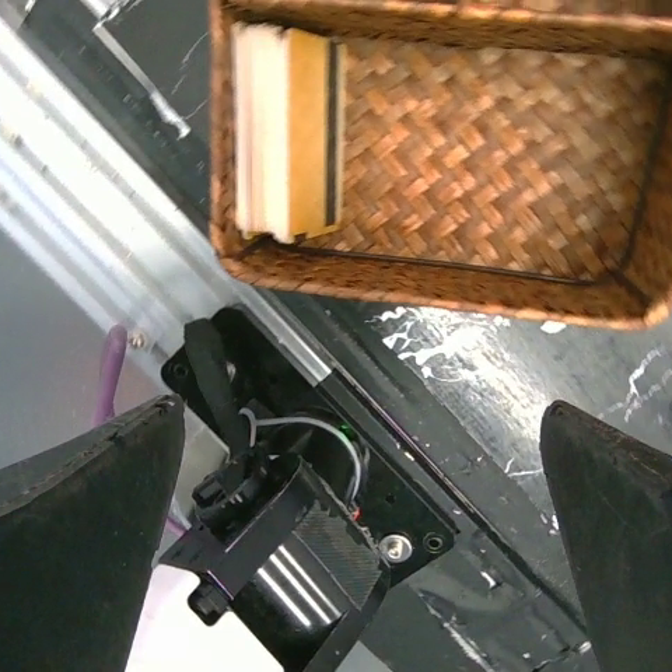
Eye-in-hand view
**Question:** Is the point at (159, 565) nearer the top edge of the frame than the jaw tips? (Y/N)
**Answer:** N

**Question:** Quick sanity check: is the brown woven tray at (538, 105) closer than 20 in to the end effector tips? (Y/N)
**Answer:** Y

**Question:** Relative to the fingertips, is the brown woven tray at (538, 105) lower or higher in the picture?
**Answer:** higher

